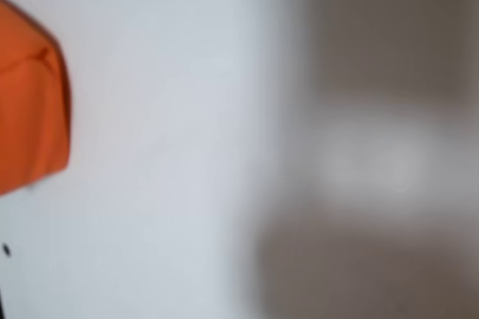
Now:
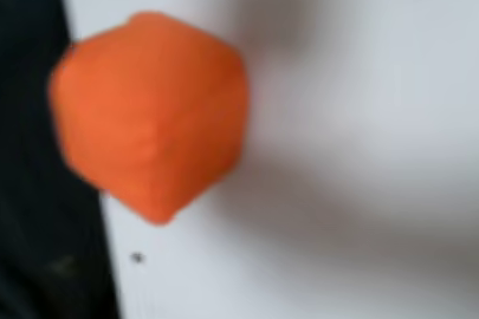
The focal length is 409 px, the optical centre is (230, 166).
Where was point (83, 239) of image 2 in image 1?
hidden
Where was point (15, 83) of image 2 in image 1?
out of view
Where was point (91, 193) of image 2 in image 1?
hidden
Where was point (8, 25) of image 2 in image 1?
out of view
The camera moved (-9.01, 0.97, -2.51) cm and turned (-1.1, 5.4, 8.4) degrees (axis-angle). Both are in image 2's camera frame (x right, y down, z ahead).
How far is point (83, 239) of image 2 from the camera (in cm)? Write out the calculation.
Same point in image 1: hidden, so can't triangulate
Depth by eye ≈ 34.7 cm
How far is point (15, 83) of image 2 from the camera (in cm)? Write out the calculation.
Same point in image 1: out of view, so can't triangulate
Depth by eye ≈ 27.7 cm
